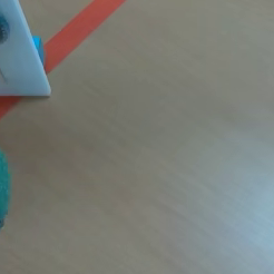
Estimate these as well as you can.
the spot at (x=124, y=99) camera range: 334 millimetres
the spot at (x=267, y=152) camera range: 311 millimetres
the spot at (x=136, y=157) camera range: 313 millimetres
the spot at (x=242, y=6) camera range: 371 millimetres
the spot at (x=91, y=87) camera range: 339 millimetres
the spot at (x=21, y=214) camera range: 298 millimetres
